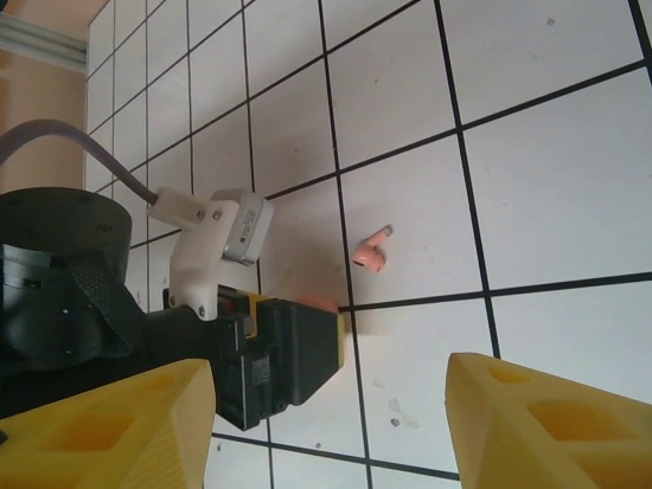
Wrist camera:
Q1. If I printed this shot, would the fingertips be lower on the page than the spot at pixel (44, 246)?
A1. Yes.

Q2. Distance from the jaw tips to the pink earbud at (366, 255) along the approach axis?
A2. About 199 millimetres, forward only.

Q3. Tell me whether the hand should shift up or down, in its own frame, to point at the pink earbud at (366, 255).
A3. It's down.

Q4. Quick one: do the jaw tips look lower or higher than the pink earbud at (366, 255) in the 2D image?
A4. The jaw tips are lower in the 2D image.

